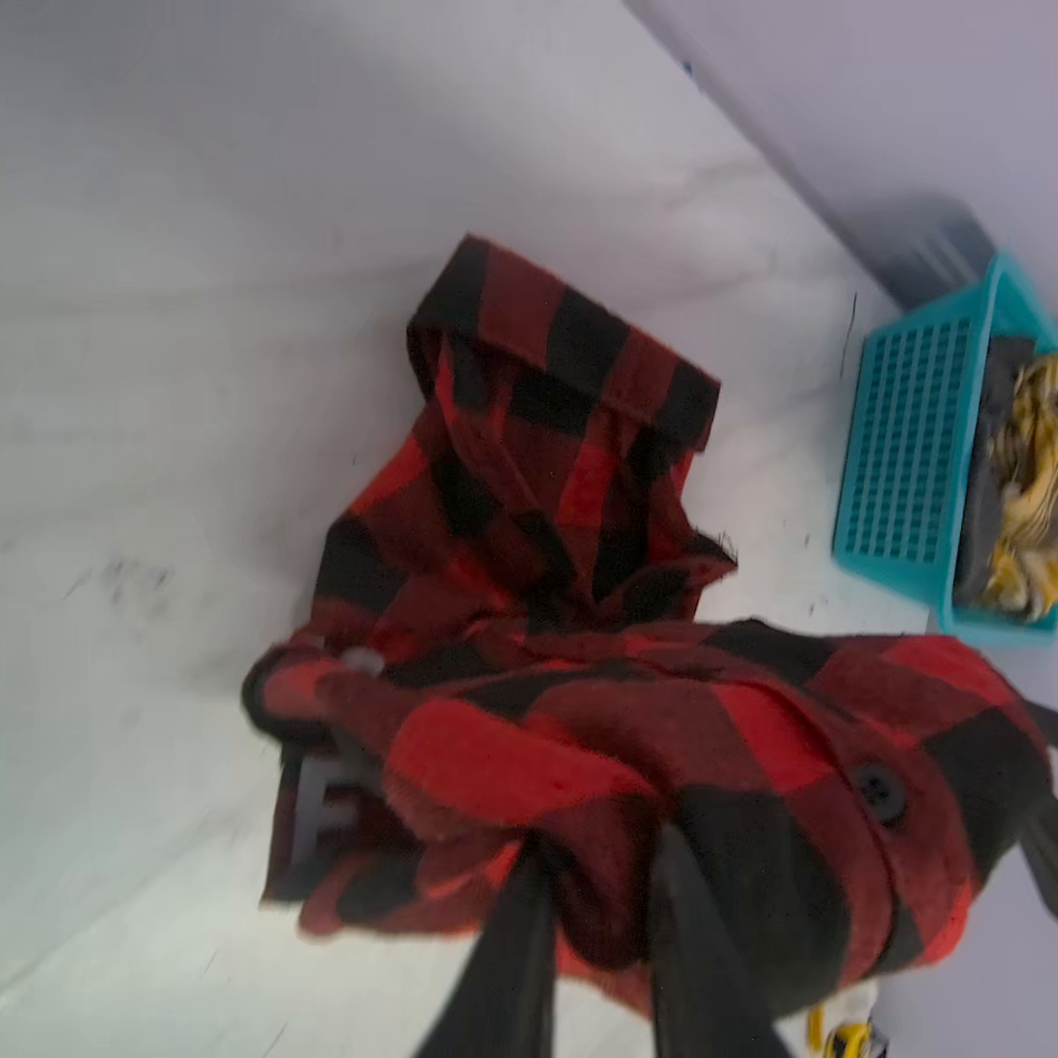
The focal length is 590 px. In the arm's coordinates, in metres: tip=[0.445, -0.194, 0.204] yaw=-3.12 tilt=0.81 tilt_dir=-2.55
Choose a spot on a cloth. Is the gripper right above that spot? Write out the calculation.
Cloth: pixel (606, 733)
Going straight down, the gripper lands at: (304, 643)
Gap right in the picture ≈ 0.004 m
Gap up in the picture ≈ 0.017 m, after correcting for the viewing angle (in raw pixels, the point is below the landing spot)
Picture right, in the arm's axes = (cos(yaw), sin(yaw)) = (cos(-3.12), sin(-3.12)) = (-1.000, -0.022)
Picture up, in the arm's axes = (-sin(yaw), cos(yaw)) = (0.022, -1.000)
Move = gap right × picture right + gap up × picture up = 0.004 × (-1.000, -0.022) + 0.017 × (0.022, -1.000) = (-0.004, -0.017) m
Target = tip + move = (0.445, -0.194) + (-0.004, -0.017) = (0.441, -0.211) m
Distance to move = √((-0.004)² + (-0.017)²) = 0.017 m
Lined up (within 0.02 m)? 0.017 < 0.02, so yes
